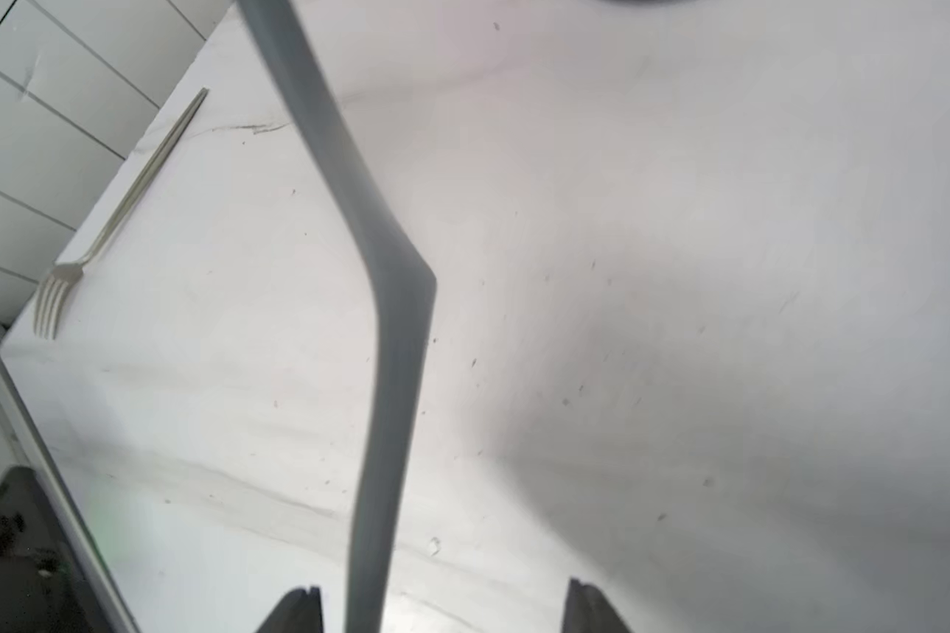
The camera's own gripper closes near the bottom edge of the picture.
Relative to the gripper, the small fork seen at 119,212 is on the left.
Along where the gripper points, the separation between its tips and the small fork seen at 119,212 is 0.338 m.
